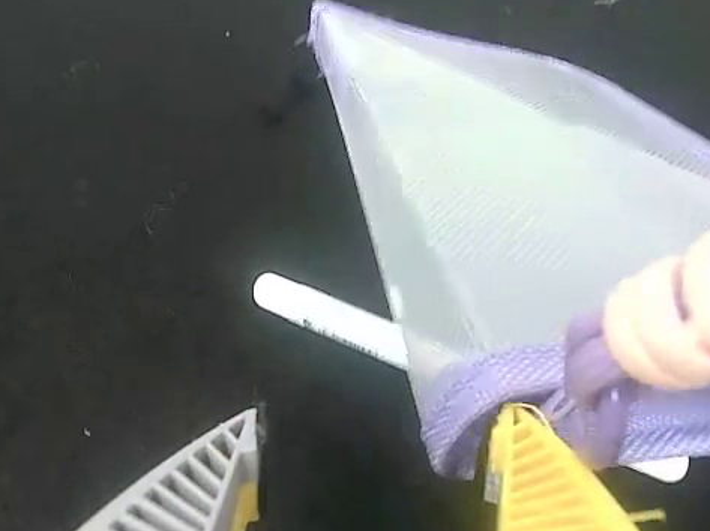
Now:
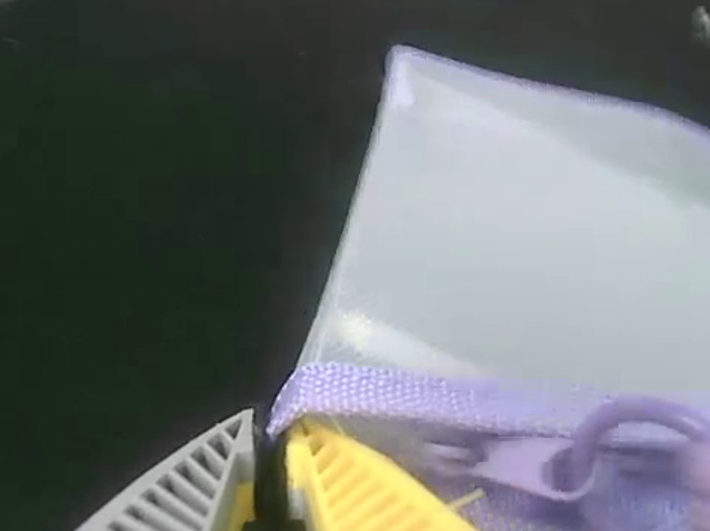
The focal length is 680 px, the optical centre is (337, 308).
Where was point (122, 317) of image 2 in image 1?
[35, 305]
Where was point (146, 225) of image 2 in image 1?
[54, 216]
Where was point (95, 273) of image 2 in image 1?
[6, 266]
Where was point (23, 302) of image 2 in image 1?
out of view
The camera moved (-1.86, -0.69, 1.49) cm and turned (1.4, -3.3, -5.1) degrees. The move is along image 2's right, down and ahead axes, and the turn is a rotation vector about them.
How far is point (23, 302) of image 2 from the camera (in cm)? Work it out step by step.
Same point in image 1: out of view, so can't triangulate
Depth ≈ 23.4 cm
